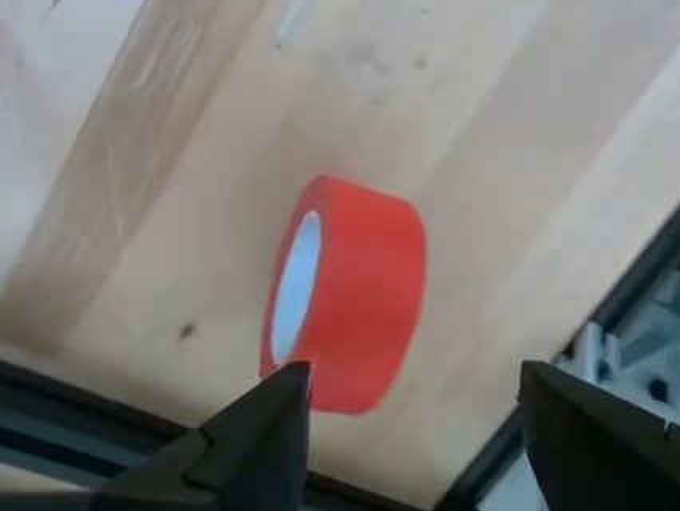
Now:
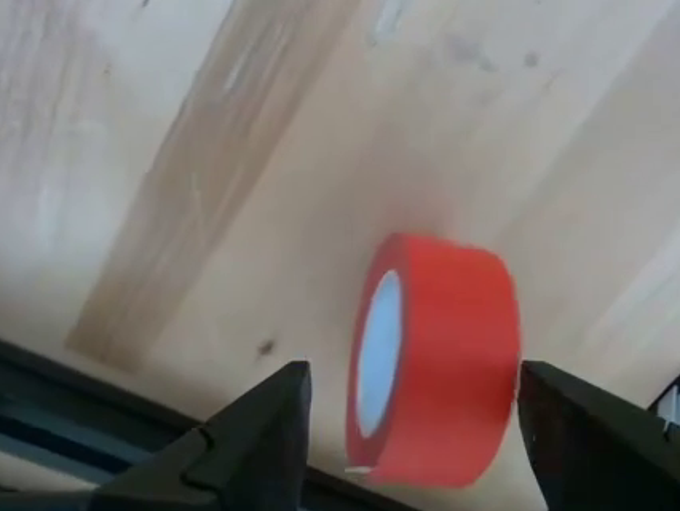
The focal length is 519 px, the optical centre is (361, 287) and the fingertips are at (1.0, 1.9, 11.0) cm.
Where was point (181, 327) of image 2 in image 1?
[101, 312]
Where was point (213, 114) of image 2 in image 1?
[128, 106]
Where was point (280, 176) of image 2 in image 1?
[195, 164]
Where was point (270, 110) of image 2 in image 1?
[183, 102]
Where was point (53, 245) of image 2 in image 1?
out of view
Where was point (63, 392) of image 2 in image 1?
out of view
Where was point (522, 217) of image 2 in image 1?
[423, 197]
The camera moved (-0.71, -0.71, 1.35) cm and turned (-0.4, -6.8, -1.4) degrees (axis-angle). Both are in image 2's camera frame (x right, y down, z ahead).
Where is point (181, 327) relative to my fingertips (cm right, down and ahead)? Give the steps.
In image 1: (101, 312)
Lens distortion: small
Corrected for the turn = (101, 312) rotated by (0.4, 6.8, 1.4) degrees = (174, 302)
Shift in y = 302 − 327 = -25 px
Pixels from centre = 302 − 287 = 15 px
Depth = (focal length × move down − pixels from centre × move ahead) ÷ shift = (519 × (-0.71) − 15 × 1.35) ÷ (-25) = (-368.49 − 20.25) ÷ (-25) = -388.74 ÷ (-25) = 15.5 cm
Right of the camera = (x − centre x) × depth ÷ focal length = (181 − 361) × 15.5 ÷ 519 = -5.4 cm
Down from the camera = (y − centre y) × depth ÷ focal length = (327 − 287) × 15.5 ÷ 519 = 1.2 cm
Offset = (right, down, depth) − fingertips = (-5.4, 1.2, 15.5) − (1.0, 1.9, 11.0) = (-6.4, -0.7, 4.5) cm
Between the fingers? no
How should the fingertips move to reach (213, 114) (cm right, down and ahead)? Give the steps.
In image 1: (128, 106)
Lens distortion: small
Corrected for the turn = (128, 106) rotated by (0.4, 6.8, 1.4) degrees = (202, 105)
Shift in x = 202 − 213 = -11 px
Pixels from centre = 202 − 361 = -159 px
Depth = (focal length × move right − pixels from centre × move ahead) ÷ shift = (519 × (-0.71) − (-159) × 1.35) ÷ (-11) = (-368.49 − (-214.65)) ÷ (-11) = -153.84 ÷ (-11) = 14.0 cm
Right of the camera = (x − centre x) × depth ÷ focal length = (213 − 361) × 14.0 ÷ 519 = -4.0 cm
Down from the camera = (y − centre y) × depth ÷ focal length = (114 − 287) × 14.0 ÷ 519 = -4.7 cm
Offset = (right, down, depth) − fingertips = (-4.0, -4.7, 14.0) − (1.0, 1.9, 11.0) = (-5.0, -6.6, 3.0) cm
Between the fingers? no
